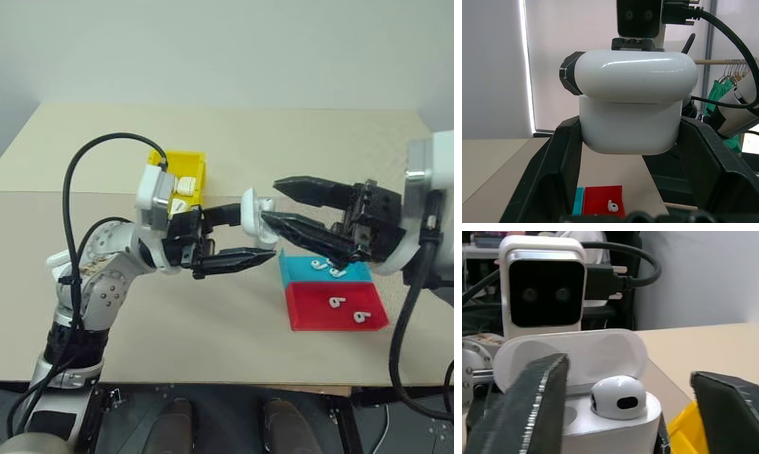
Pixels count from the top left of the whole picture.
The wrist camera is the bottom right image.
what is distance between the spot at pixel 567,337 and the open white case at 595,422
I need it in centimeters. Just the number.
4.1
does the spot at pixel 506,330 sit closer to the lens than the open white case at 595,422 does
No
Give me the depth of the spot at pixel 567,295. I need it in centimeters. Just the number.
18.0
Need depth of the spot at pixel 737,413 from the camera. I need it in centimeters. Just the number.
7.2
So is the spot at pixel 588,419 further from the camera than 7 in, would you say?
No
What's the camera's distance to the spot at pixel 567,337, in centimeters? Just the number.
13.9
